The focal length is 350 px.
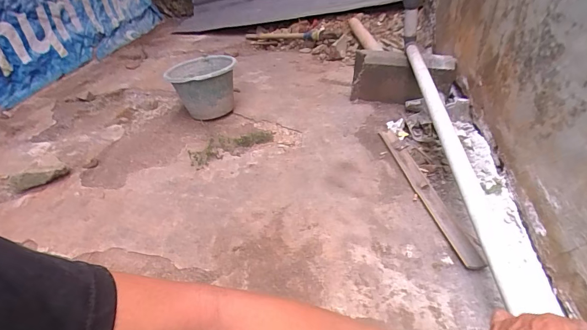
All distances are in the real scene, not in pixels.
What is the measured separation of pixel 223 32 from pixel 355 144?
4.117ft

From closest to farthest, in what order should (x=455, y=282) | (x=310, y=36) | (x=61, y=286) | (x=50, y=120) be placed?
(x=61, y=286)
(x=455, y=282)
(x=50, y=120)
(x=310, y=36)

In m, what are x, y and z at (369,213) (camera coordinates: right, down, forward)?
(0.207, 0.132, 0.947)

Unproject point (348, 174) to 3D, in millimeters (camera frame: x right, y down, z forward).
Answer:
(171, 30, 1079)

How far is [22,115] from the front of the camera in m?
1.39

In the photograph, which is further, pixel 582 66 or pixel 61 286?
pixel 582 66

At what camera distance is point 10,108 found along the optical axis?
1.42m

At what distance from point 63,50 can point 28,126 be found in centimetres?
57.5

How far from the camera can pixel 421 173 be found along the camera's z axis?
1.05 metres

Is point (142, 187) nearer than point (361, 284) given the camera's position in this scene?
No

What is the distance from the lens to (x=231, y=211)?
0.96 m

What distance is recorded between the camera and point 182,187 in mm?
1056

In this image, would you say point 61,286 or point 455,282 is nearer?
point 61,286

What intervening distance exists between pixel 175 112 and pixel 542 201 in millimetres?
1256

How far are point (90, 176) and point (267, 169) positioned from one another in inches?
22.09

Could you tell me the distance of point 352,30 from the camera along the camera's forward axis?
185.3 cm

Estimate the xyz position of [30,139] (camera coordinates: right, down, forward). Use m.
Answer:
(-0.944, -0.092, 1.242)

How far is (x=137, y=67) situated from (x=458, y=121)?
1.52 m

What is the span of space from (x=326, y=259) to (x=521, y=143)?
56.6 centimetres

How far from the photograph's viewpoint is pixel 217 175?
1.10m

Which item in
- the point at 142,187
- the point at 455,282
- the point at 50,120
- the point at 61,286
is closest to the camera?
the point at 61,286

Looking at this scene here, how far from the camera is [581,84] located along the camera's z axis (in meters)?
0.66

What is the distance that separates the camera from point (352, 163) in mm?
1122
